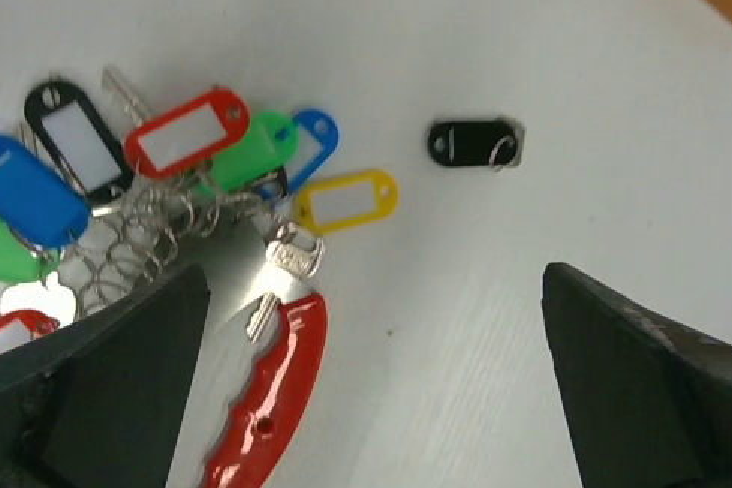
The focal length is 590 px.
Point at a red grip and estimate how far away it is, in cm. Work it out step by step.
Pixel: (267, 415)
Edges: (233, 410), (289, 440)
Apparent size = sqrt((289 - 233)**2 + (440 - 410)**2) = 64 px
Real size ~ 2.8 cm
Depth = focal length * real size / apparent size = 590 * 2.8 / 64 = 25.8 cm
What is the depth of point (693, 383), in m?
0.077
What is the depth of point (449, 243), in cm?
28.1
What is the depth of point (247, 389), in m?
0.246
